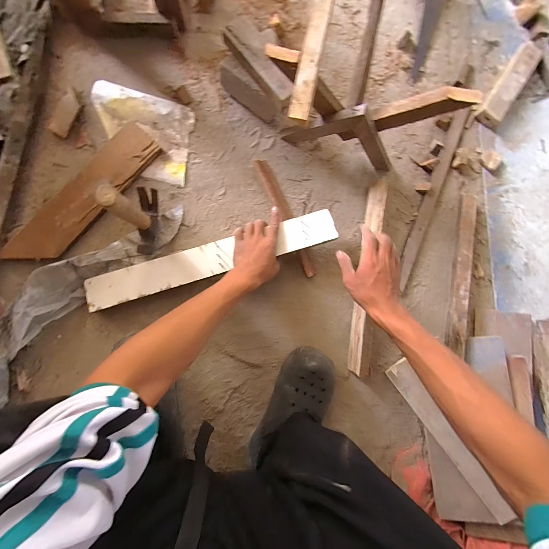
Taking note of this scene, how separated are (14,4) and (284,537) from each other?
40.46 inches

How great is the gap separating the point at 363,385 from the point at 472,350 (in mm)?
252

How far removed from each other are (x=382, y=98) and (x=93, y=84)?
0.638m

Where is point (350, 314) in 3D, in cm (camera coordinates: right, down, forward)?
(17.3, 9.1, 57.4)

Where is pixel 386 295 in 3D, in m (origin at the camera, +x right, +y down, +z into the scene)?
(0.176, 0.032, 0.396)

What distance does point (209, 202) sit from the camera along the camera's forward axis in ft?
1.813

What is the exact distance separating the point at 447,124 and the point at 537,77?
10.86 inches

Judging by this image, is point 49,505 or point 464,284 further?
point 464,284

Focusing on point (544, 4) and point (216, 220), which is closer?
point (216, 220)

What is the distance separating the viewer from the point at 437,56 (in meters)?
0.619

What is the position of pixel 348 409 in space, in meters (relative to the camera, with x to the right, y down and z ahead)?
(0.168, 0.306, 0.573)

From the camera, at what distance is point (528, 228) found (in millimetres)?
631

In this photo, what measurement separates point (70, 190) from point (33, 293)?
20.7cm

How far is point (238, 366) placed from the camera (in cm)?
54.4

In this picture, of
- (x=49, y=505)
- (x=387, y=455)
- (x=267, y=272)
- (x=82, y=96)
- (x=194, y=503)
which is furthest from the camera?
(x=387, y=455)

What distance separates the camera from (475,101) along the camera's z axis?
399mm

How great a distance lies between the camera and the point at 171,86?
0.548 meters

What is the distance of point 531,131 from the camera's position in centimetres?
63.6

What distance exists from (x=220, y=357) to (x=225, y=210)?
31.6 cm

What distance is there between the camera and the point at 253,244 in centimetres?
47.5

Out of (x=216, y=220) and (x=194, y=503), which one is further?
(x=216, y=220)

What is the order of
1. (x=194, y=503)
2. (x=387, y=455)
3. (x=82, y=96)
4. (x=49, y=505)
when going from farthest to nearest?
(x=387, y=455)
(x=82, y=96)
(x=194, y=503)
(x=49, y=505)

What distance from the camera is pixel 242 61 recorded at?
18.74 inches
